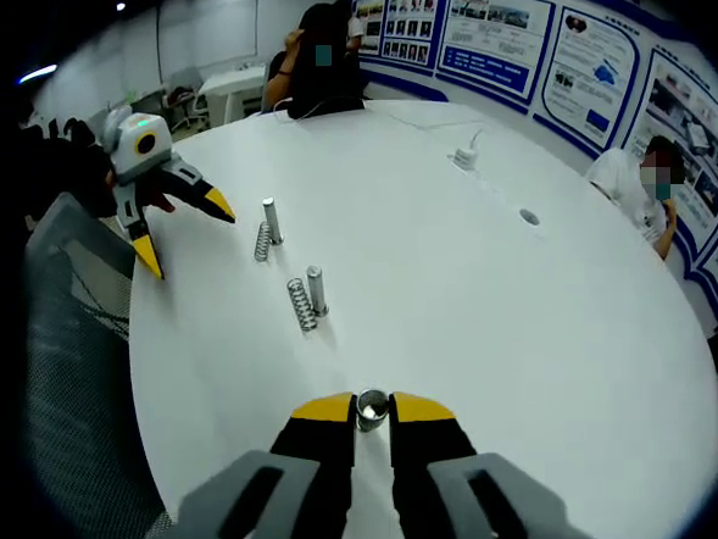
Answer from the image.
which one is more distant the point at (465, 421) or the point at (174, 224)
the point at (174, 224)
How much further from the lens than the point at (555, 273) is the point at (510, 203)?
approx. 103 mm
How far is the point at (580, 171) from me, looking through this camera?
approx. 1298 mm
How far away does the point at (360, 359) sit from the point where this was shot?
approx. 206 mm
So how far away from us is the point at (430, 306) in this picture?
approx. 243 mm
How long would a straight line from the point at (430, 306) to the point at (465, 421) be?
approx. 115 mm
